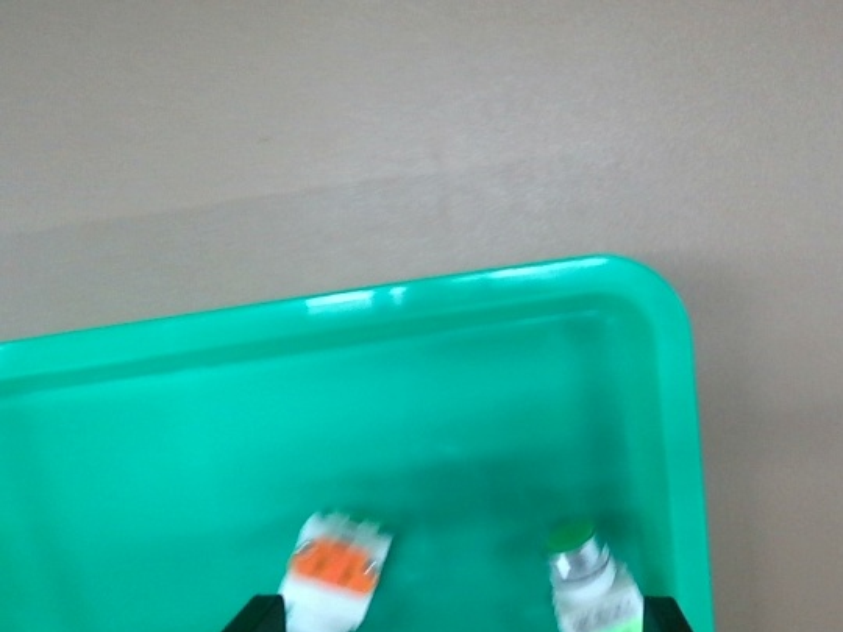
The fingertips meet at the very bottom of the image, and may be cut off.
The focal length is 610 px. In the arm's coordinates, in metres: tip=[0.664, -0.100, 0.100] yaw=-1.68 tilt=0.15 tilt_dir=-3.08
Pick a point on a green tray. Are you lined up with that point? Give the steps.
Green tray: pixel (470, 409)
Where the gripper would land: (475, 461)
Offset right in the image ≈ -0.002 m
Offset up in the image ≈ 0.025 m
Image right, in the arm's axes = (cos(yaw), sin(yaw)) = (cos(-1.68), sin(-1.68)) = (-0.109, -0.994)
Image up, in the arm's axes = (-sin(yaw), cos(yaw)) = (0.994, -0.109)
Move = offset right · image right + offset up · image up = -0.002 · (-0.109, -0.994) + 0.025 · (0.994, -0.109) = (0.025, -0.001) m
Target = tip + move = (0.664, -0.100) + (0.025, -0.001) = (0.689, -0.101) m
Distance to move = √(0.025² + (-0.001)²) = 0.025 m
Lined up (within 0.02 m)? 0.025 ≥ 0.02, so no
